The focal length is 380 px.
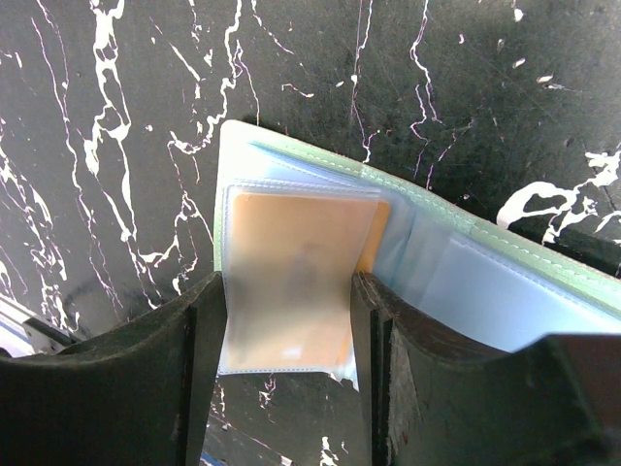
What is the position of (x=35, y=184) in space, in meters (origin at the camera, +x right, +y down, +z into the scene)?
(-0.188, -0.035, 0.258)

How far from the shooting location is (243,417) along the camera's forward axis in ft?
0.848

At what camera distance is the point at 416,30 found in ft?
0.359

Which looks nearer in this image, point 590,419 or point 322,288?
point 590,419

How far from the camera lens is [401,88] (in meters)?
0.118

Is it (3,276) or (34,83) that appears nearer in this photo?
(34,83)

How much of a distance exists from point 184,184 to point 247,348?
0.275ft

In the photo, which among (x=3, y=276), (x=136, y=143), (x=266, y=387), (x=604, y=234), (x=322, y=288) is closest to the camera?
(x=604, y=234)

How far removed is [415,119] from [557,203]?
49 mm

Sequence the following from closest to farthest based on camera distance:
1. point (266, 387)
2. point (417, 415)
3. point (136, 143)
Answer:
point (417, 415) < point (136, 143) < point (266, 387)

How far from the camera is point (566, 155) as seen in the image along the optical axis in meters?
0.105

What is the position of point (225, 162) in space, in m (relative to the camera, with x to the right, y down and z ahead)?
(-0.037, -0.032, 0.164)

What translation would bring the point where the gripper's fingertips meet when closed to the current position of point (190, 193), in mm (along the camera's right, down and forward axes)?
(-51, -38, 36)

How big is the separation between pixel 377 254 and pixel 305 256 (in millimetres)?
27

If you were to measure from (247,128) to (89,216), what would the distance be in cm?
15.2

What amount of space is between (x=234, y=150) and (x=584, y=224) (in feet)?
0.408

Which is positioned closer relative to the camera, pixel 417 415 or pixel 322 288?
pixel 417 415

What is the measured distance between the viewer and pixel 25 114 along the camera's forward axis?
226 mm

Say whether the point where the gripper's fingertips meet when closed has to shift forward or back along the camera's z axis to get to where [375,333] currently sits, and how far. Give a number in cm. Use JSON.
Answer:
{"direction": "back", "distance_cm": 4.6}

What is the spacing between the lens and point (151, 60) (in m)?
0.161

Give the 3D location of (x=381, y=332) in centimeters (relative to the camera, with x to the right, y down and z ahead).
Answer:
(1.8, 2.4, 9.7)

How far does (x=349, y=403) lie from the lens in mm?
196

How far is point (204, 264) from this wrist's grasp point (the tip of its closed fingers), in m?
0.074

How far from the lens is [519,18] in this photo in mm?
97

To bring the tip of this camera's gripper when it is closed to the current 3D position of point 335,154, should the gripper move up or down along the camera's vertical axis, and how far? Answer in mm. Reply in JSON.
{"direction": "up", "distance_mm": 46}

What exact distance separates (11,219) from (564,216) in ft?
1.206

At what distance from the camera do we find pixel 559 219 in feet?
0.369
